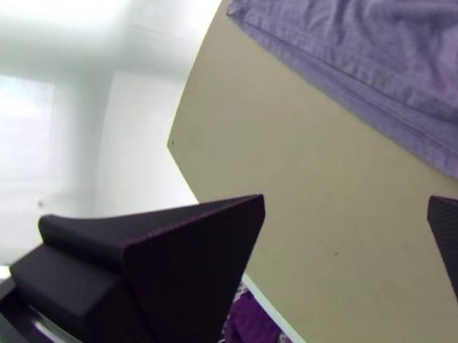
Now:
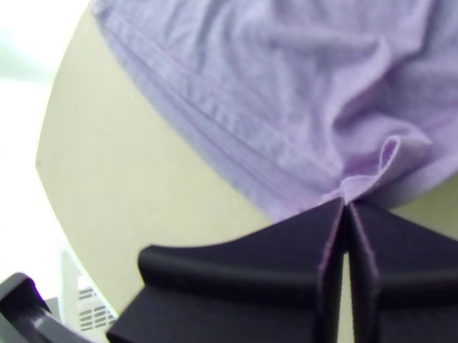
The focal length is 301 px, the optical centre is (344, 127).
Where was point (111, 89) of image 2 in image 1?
[258, 69]
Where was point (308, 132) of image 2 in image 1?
[430, 77]
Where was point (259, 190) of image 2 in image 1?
[393, 124]
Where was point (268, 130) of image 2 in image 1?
[398, 79]
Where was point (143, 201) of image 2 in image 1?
[291, 150]
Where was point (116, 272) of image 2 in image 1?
hidden
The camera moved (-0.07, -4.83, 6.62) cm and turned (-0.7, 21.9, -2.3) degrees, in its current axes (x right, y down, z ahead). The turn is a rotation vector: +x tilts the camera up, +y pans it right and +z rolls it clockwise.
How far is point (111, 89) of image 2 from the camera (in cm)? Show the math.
Same point in image 1: (258, 69)
Lens distortion: too large to triangulate
Depth by eye ≈ 24.0 cm
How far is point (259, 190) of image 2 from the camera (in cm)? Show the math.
Same point in image 1: (393, 124)
Lens distortion: small
Corrected for the turn = (393, 124) rotated by (0.7, -21.9, 2.3) degrees = (277, 120)
Parallax in y = 120 - 190 = -70 px
Pixels from centre = 120 - 127 = -7 px
Depth = (focal length · move down - pixels from centre · move ahead) / parallax = (301 · (-4.83) - (-7) · 6.62) / (-70) = (-1453.83 - (-46.34)) / (-70) = -1407.49 / (-70) = 20.1 cm
